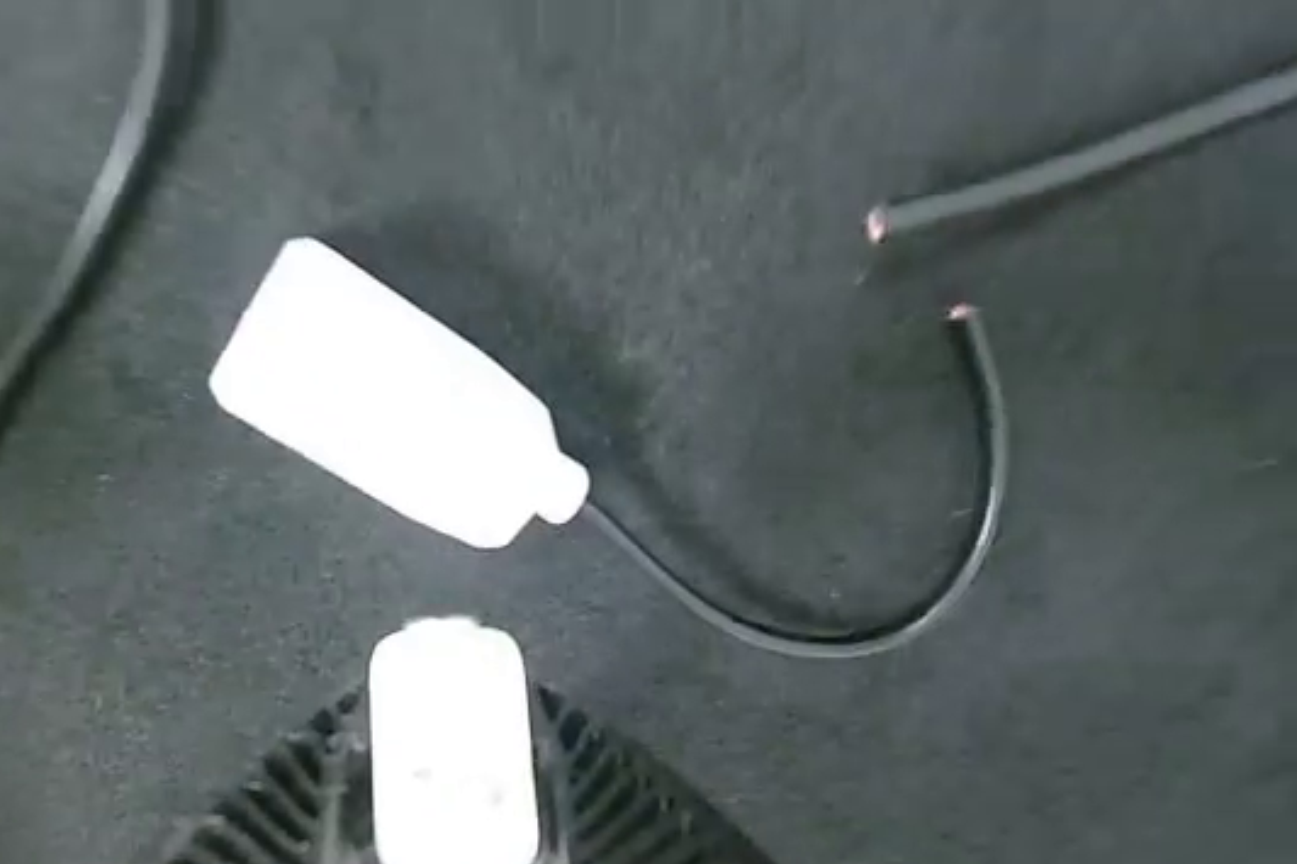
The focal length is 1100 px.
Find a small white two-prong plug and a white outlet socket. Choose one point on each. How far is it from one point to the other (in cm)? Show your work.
Small white two-prong plug: at (451, 750), depth: about 11.5 cm
White outlet socket: at (397, 427), depth: about 15.6 cm
Difference across the image: about 4.0 cm
Depth difference = 15.6 - 11.5 = 4.1 cm
Total distance = sqrt(difference across the image^2 + depth difference^2) = sqrt(4.0^2 + 4.1^2) = 5.7 cm
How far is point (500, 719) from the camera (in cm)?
11.7
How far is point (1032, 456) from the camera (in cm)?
18.2
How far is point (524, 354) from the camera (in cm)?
17.8
